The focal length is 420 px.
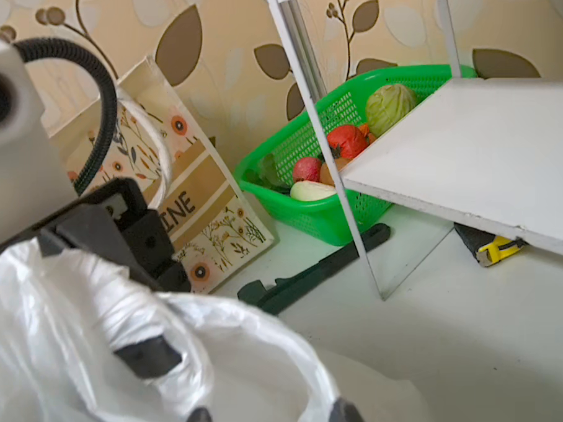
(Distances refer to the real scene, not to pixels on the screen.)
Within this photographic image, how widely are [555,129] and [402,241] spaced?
0.805 feet

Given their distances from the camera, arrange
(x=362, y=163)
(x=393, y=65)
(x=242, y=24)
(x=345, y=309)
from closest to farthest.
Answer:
(x=362, y=163), (x=345, y=309), (x=393, y=65), (x=242, y=24)

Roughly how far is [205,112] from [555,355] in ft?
2.232

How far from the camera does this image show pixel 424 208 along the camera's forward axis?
0.335 m

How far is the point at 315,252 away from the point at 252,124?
0.402 metres

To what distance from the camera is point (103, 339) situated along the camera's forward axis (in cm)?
12.7

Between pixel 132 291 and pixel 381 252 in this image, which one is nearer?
pixel 132 291

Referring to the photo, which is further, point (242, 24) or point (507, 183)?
point (242, 24)

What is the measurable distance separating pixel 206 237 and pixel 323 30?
50.6cm

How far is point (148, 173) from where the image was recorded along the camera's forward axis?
20.89 inches

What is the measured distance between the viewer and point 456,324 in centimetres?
42.9

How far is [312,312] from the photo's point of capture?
516 mm

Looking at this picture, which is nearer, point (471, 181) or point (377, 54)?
point (471, 181)

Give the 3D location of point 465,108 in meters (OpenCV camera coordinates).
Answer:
(0.184, -0.097, 0.417)

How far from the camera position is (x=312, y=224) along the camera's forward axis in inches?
22.59

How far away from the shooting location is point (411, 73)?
731 millimetres

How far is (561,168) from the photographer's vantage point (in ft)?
0.982

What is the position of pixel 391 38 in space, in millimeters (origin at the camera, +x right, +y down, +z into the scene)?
(198, -293, 741)

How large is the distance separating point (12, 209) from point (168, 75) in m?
0.654

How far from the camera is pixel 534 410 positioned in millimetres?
343

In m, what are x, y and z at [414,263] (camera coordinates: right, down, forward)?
(0.162, 0.059, 0.515)

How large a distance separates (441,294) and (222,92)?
578mm

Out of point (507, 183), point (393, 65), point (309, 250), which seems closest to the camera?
point (507, 183)
